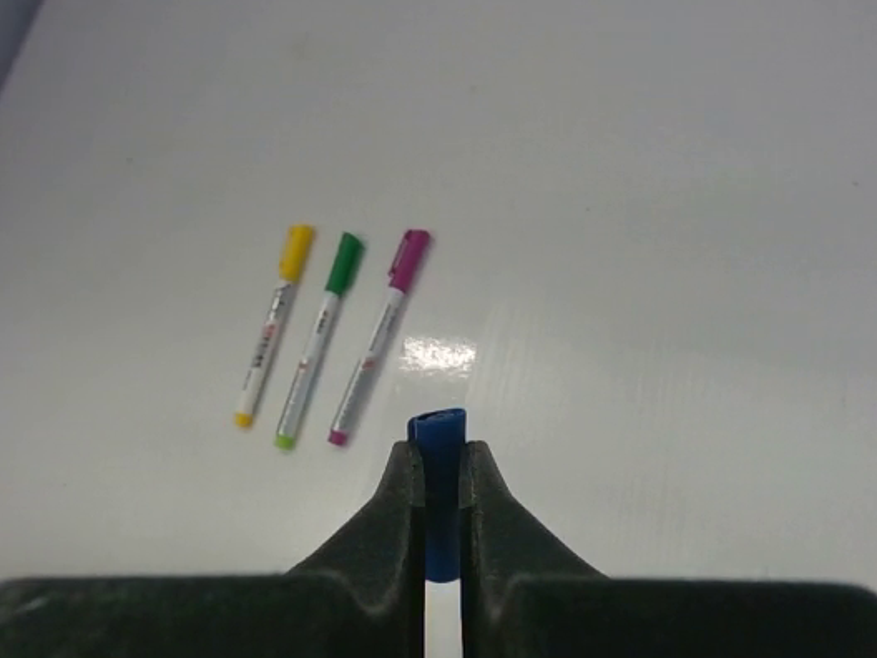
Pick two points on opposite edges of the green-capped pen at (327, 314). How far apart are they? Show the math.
True size ≈ 14.0 cm
Opposite edges: (281, 447), (354, 238)
Apparent size = sqrt((354 - 281)^2 + (447 - 238)^2) = 221 px
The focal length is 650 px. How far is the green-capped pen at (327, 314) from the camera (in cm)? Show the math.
Distance = focal length * true size / apparent size = 650 * 14.0 / 221 = 41.2 cm
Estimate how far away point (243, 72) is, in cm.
53.1
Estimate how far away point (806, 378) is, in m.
0.302
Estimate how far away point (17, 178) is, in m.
0.608
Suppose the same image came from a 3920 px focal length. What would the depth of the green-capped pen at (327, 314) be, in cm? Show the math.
Distance = focal length * true size / apparent size = 3920 * 14.0 / 221 = 248.3 cm
